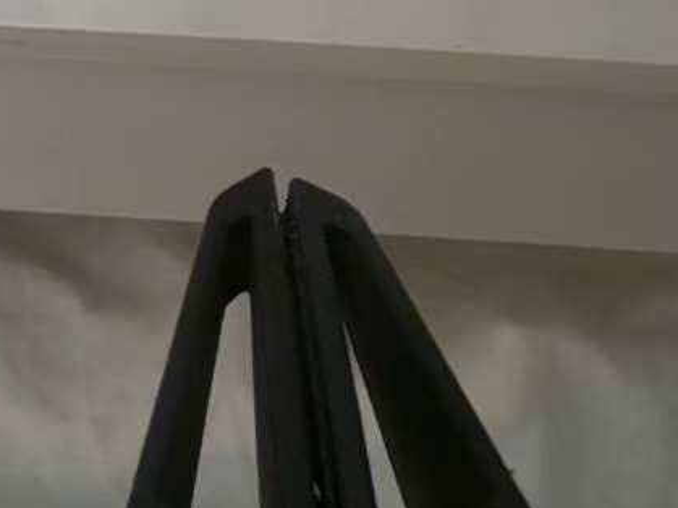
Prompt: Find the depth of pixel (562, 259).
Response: It's about 736 mm away.

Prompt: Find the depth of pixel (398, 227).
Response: It's about 495 mm away.

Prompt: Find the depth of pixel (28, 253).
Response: It's about 738 mm away.

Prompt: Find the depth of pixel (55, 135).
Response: It's about 454 mm away.

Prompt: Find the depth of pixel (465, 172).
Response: It's about 471 mm away.

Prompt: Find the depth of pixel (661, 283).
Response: It's about 754 mm away.

